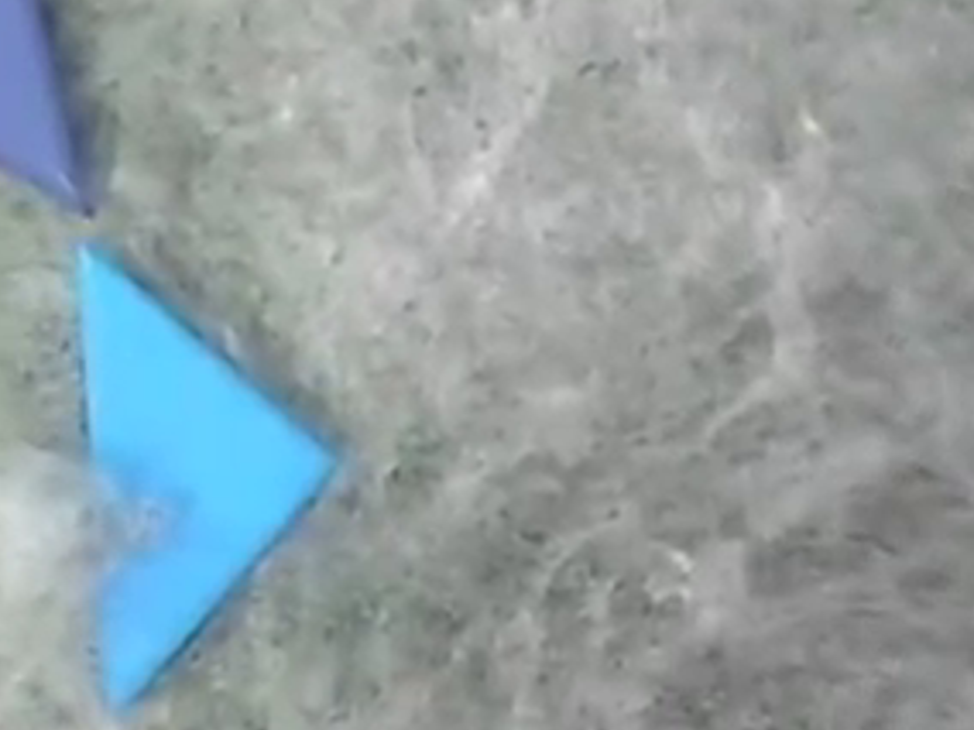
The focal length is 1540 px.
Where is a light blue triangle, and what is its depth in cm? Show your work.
Position in the image: (180, 481)
Endpoints: (100, 478), (333, 464)
Span in the image = sqrt((333 - 100)^2 + (478 - 464)^2) = 233 px
Physical span: about 2.4 cm
Depth = focal length * physical span / span in the image = 1540 * 2.4 / 233 = 15.9 cm
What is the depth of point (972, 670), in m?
0.164
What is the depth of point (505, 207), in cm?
16.3
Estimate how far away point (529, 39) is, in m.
0.163
